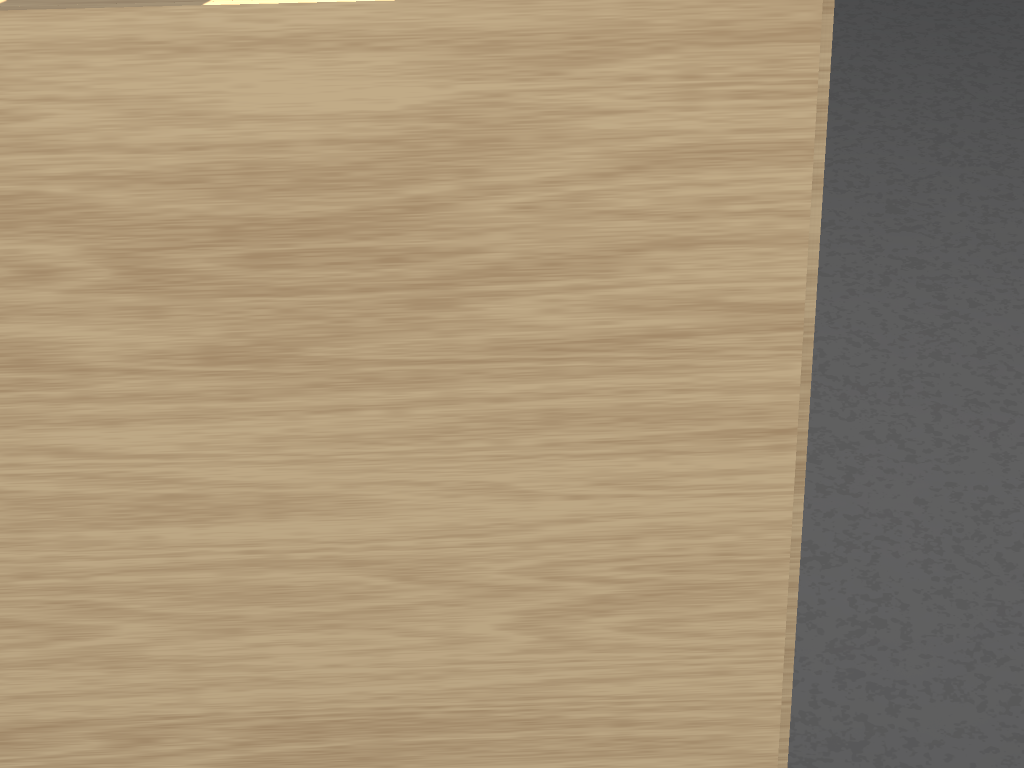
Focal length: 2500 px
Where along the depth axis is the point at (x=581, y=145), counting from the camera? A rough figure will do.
Roughly 108 cm.

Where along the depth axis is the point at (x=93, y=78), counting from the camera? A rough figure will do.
Roughly 105 cm.

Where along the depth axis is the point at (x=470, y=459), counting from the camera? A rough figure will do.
Roughly 116 cm.

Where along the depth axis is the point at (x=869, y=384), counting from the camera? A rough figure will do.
Roughly 197 cm.

